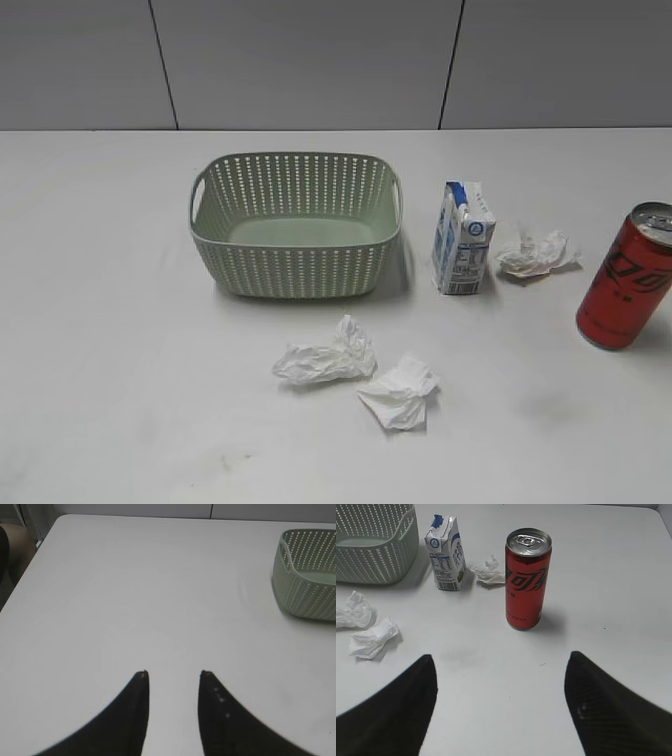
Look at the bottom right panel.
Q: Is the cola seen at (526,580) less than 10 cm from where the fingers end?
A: no
